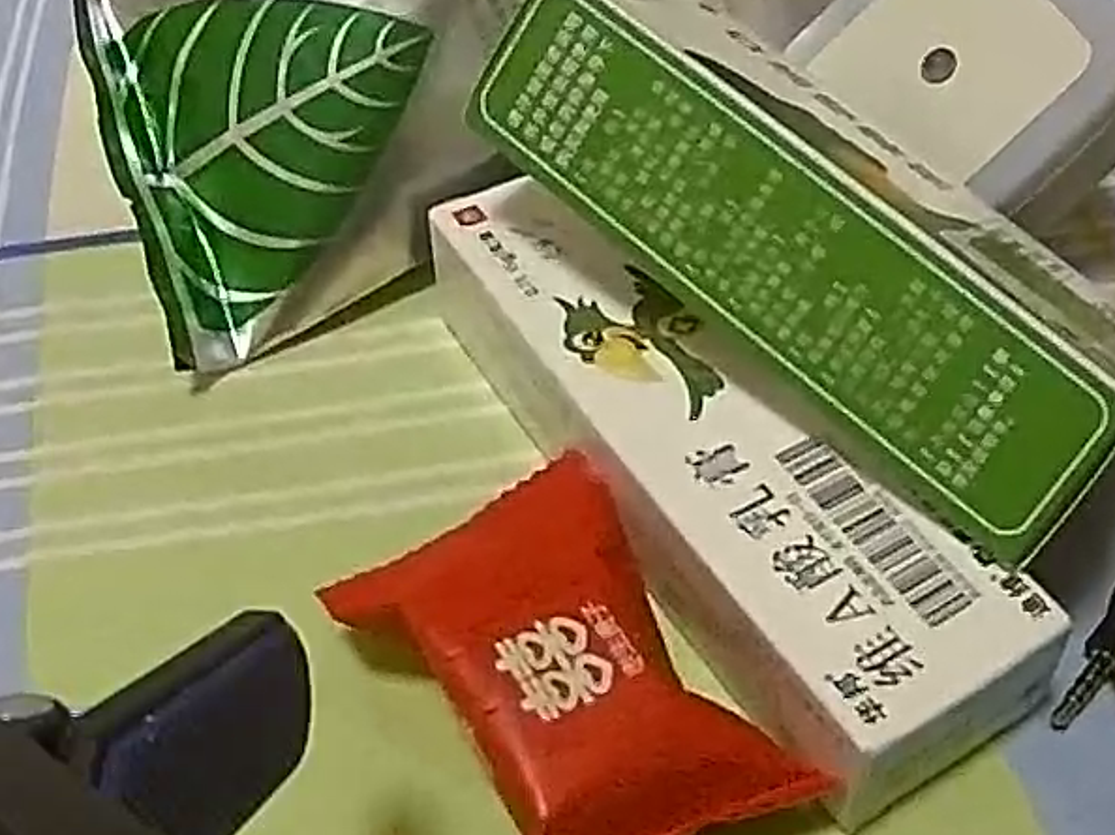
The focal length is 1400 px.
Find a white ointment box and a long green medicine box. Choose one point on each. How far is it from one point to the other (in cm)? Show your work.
White ointment box: at (759, 571), depth ≈ 19.4 cm
Long green medicine box: at (806, 289), depth ≈ 20.4 cm
Offset across the image ≈ 4.0 cm
Depth offset = 20.4 - 19.4 = 1.0 cm
Distance = sqrt(offset across the image^2 + depth offset^2) = sqrt(4.0^2 + 1.0^2) = 4.1 cm
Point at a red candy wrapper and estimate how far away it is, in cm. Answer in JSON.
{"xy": [590, 721], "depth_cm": 17.8}
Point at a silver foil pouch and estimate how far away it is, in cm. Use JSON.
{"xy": [271, 139], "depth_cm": 24.5}
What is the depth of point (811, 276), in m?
0.203
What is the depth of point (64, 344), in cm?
23.9
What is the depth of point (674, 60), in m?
0.209
